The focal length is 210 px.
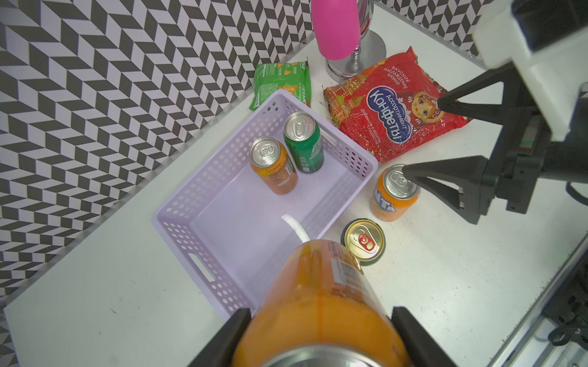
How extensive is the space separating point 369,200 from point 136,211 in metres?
0.522

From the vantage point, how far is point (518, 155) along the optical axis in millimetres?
144

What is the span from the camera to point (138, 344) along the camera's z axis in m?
0.393

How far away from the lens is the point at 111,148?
0.417m

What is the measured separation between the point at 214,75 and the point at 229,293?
431 mm

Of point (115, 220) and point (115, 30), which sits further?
point (115, 220)

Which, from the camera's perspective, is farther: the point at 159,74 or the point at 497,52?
the point at 159,74

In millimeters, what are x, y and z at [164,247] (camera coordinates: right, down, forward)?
(-316, 103, 440)

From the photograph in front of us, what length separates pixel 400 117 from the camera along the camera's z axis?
1.373ft

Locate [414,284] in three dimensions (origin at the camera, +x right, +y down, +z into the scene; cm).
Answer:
(18.2, 14.6, 37.0)

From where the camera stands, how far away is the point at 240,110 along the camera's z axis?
0.520 meters

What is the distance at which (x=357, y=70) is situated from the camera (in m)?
0.490

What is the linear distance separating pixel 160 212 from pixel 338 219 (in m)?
0.334

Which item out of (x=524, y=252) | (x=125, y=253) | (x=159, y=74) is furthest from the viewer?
(x=125, y=253)

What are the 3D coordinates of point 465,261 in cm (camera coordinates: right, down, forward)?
(27.4, 10.8, 37.0)

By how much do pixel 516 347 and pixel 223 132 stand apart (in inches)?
26.93

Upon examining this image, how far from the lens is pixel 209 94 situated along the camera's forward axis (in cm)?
48.2

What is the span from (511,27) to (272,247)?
0.400 m

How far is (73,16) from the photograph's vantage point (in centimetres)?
28.7

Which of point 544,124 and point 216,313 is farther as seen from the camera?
point 216,313

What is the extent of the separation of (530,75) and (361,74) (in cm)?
37.6

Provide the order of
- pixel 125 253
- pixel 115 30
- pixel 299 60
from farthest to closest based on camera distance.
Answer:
pixel 299 60
pixel 125 253
pixel 115 30

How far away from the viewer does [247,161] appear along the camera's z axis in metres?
0.475
